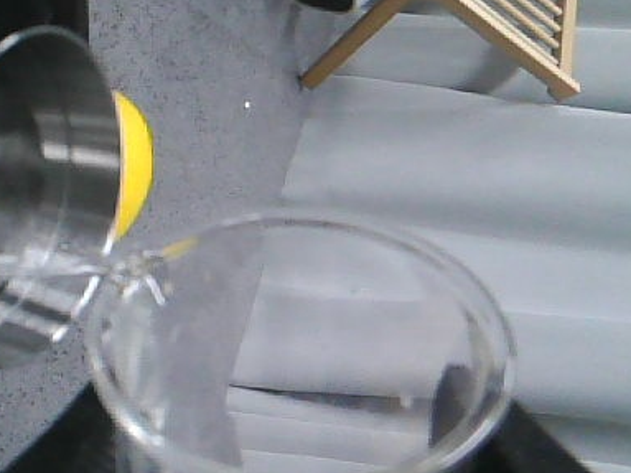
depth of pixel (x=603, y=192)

74.6 cm

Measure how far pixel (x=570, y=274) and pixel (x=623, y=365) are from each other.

12.7 cm

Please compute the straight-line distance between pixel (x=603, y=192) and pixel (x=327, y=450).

66.8 cm

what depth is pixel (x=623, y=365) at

64.1 cm

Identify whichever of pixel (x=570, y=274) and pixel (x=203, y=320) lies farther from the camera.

pixel (x=570, y=274)

